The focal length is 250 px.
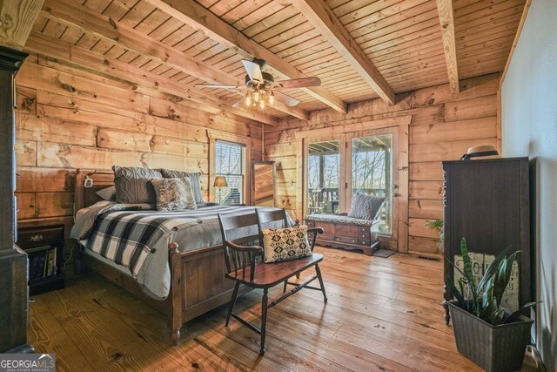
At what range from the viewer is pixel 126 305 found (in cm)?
236

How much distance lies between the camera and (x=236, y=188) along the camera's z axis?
530cm

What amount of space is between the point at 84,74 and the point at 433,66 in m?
4.48

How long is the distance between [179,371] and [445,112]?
14.7ft

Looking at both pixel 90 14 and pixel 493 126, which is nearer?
pixel 90 14

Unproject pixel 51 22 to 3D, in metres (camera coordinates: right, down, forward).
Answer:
(-2.19, -1.58, 2.45)

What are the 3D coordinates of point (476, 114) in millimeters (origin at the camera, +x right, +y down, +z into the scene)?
(2818, -1016, 3621)

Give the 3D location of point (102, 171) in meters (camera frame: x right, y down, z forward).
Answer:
(-2.32, -0.19, 3.35)

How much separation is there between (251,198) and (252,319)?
354 cm

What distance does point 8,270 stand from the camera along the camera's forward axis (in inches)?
43.2

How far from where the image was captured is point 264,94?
2553 mm

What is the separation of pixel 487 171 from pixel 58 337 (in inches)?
134

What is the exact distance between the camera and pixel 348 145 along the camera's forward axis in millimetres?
4738

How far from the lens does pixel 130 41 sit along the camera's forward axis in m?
2.53

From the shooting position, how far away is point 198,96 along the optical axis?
417 centimetres

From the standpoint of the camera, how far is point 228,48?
9.32ft

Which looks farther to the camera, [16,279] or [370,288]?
[370,288]

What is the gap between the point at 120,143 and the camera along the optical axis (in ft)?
11.7

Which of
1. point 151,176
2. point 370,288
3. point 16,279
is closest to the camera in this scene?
point 16,279

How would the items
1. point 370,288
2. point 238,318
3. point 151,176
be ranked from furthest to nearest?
1. point 151,176
2. point 370,288
3. point 238,318

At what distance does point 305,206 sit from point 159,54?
368 centimetres

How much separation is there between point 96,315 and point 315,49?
335cm

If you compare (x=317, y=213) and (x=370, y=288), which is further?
(x=317, y=213)
